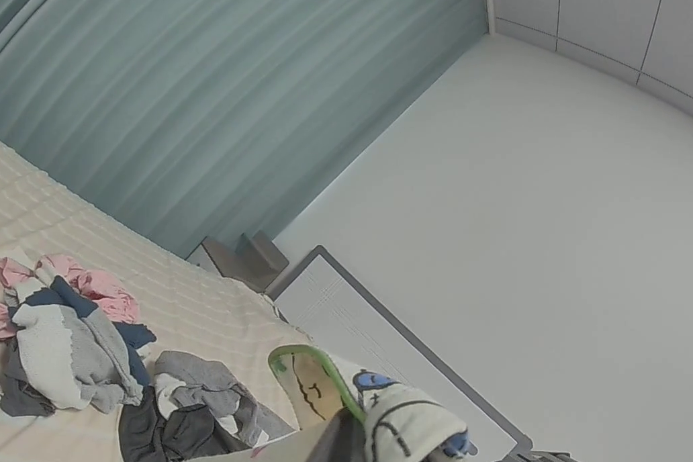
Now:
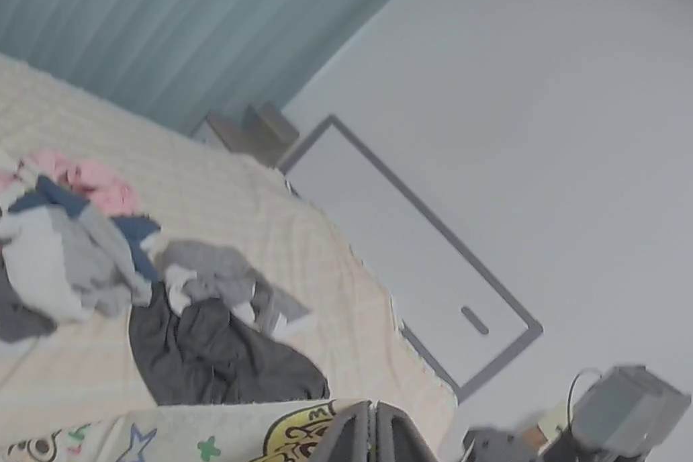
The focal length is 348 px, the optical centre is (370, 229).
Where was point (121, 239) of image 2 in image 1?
[121, 343]
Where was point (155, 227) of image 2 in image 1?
[151, 338]
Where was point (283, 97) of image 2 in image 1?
[275, 228]
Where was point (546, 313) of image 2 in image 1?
[532, 427]
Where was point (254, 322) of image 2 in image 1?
[236, 433]
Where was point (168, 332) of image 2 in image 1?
[155, 433]
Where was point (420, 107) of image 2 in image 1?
[400, 238]
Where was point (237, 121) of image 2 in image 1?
[231, 247]
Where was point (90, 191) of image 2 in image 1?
[98, 298]
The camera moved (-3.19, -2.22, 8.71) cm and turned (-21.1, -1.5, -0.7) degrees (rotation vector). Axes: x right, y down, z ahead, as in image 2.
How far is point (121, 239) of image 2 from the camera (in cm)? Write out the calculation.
Match in image 1: (121, 343)
Lens distortion: too large to triangulate
Estimated depth ≈ 48.9 cm
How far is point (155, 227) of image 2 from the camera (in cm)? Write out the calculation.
Match in image 1: (151, 338)
Lens distortion: too large to triangulate
Estimated depth ≈ 61.0 cm
